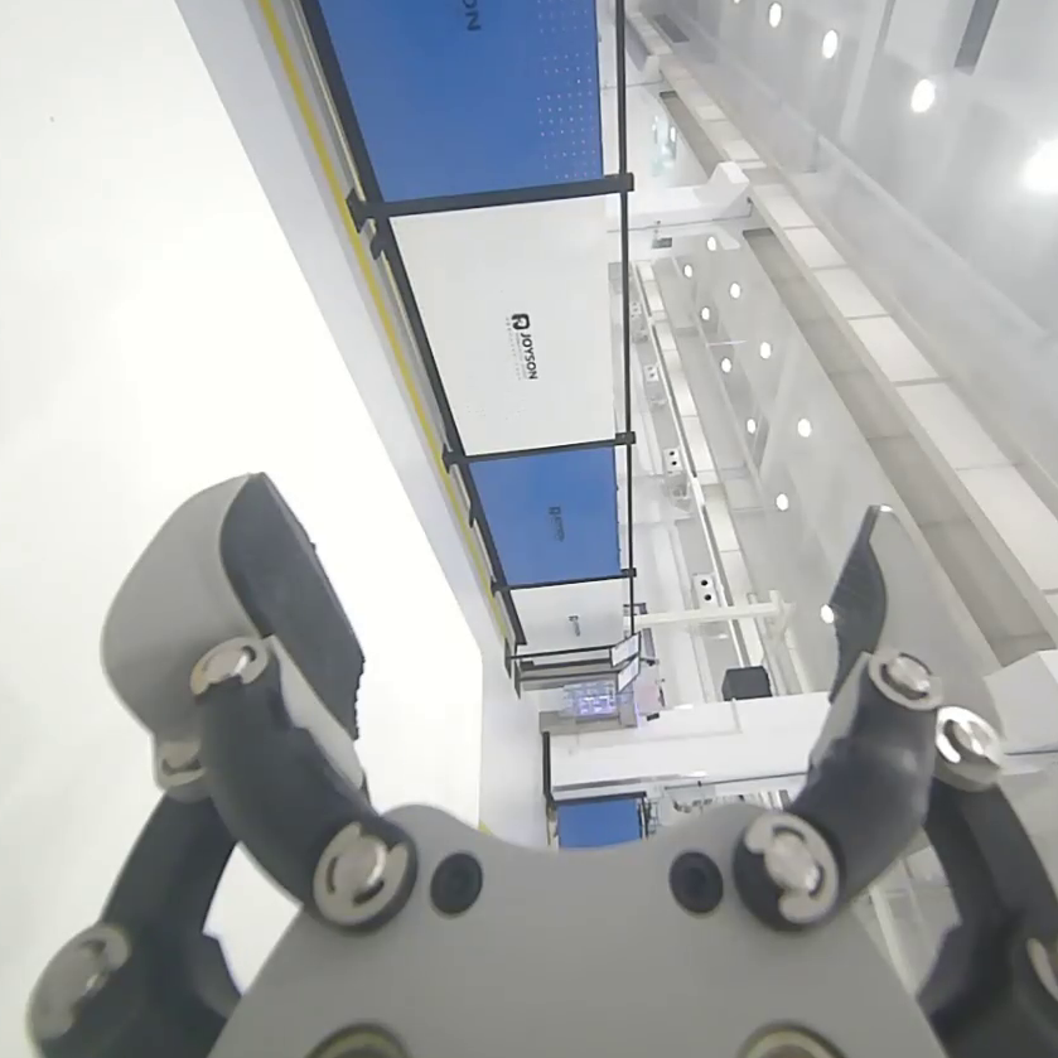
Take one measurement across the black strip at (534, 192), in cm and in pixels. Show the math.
Physical size: about 82.3 cm
Opposite edges: (363, 213), (634, 181)
Size in the image = sqrt((634 - 363)^2 + (213 - 181)^2) = 273 px
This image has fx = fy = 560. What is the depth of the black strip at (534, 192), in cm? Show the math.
Depth = focal length * physical size / size in the image = 560 * 82.3 / 273 = 168.8 cm
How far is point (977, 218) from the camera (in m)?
3.554
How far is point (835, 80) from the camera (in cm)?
441.1
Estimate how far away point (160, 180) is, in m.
0.255
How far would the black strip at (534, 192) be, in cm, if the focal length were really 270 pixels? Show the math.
Depth = focal length * physical size / size in the image = 270 * 82.3 / 273 = 81.4 cm
